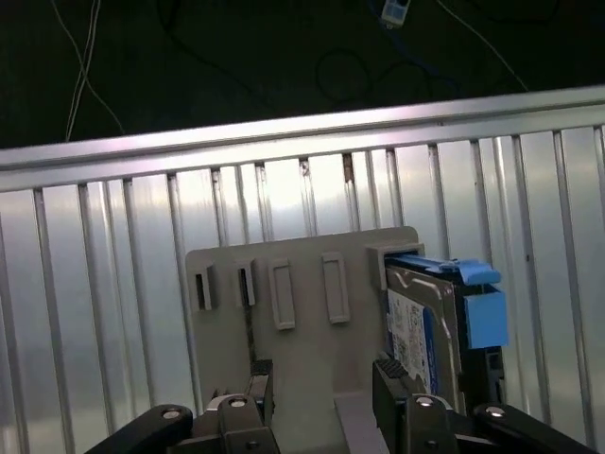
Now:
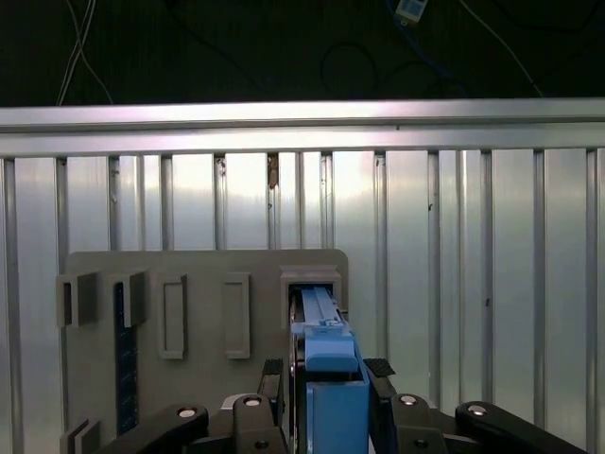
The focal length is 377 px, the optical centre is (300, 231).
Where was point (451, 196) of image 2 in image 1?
[492, 174]
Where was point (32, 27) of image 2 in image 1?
[36, 61]
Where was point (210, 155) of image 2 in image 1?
[296, 160]
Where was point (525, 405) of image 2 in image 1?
[567, 337]
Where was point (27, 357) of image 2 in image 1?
[158, 344]
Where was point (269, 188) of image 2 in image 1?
[345, 182]
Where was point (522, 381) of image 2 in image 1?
[563, 317]
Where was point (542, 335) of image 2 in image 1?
[574, 278]
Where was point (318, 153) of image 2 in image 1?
[383, 150]
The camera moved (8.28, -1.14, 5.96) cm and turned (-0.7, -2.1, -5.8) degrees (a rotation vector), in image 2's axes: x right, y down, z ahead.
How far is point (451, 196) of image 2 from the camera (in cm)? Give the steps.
In image 1: (492, 174)
Lens distortion: small
Corrected for the turn = (492, 174) rotated by (0.7, 2.1, 5.8) degrees = (515, 189)
Parallax in x = 515 - 451 = 64 px
Pixels from centre = 515 - 300 = 215 px
Depth = (focal length * move right - pixels from centre * move ahead) / parallax = (377 * 8.28 - 215 * 5.96) / 64 = (3121.56 - 1281.4) / 64 = 1840.16 / 64 = 28.8 cm
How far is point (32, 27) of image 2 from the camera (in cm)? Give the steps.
In image 1: (36, 61)
Lens distortion: small
Corrected for the turn = (36, 61) rotated by (0.7, 2.1, 5.8) degrees = (73, 35)
Parallax in x = 73 - 32 = 41 px
Pixels from centre = 73 - 300 = -227 px
Depth = (focal length * move right - pixels from centre * move ahead) / parallax = (377 * 8.28 - (-227) * 5.96) / 41 = (3121.56 - (-1352.92)) / 41 = 4474.48 / 41 = 109.1 cm
